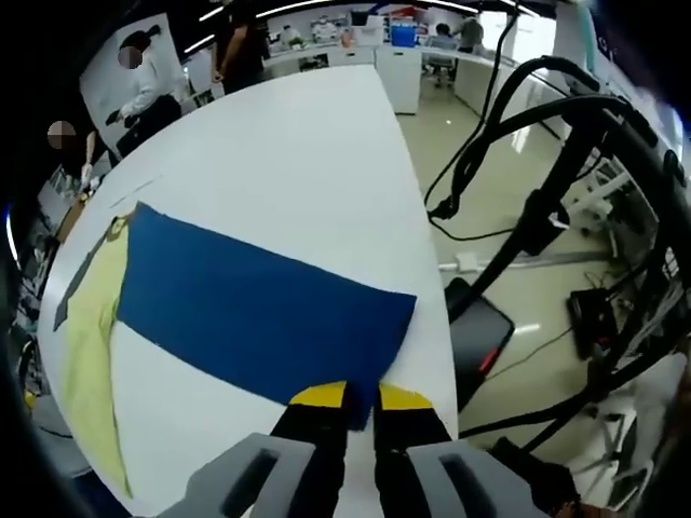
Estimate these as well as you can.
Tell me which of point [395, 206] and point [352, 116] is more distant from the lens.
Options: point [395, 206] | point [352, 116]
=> point [352, 116]
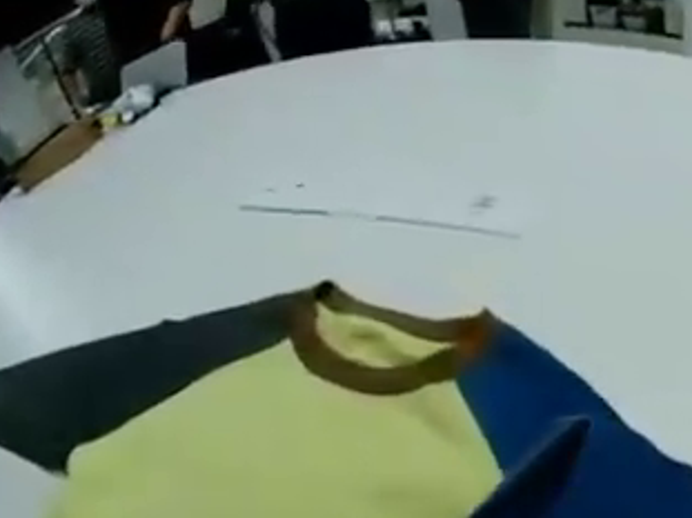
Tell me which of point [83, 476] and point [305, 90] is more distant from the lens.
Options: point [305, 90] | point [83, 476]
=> point [305, 90]
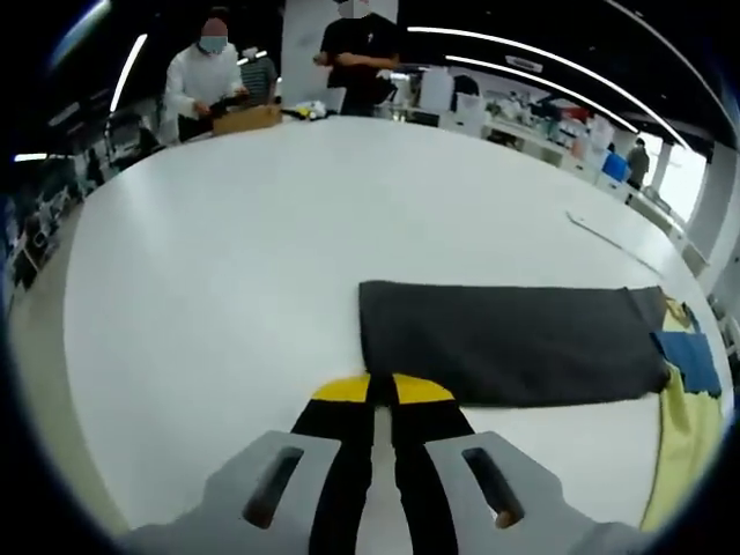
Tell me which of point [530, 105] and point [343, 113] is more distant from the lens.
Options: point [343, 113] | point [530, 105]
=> point [530, 105]
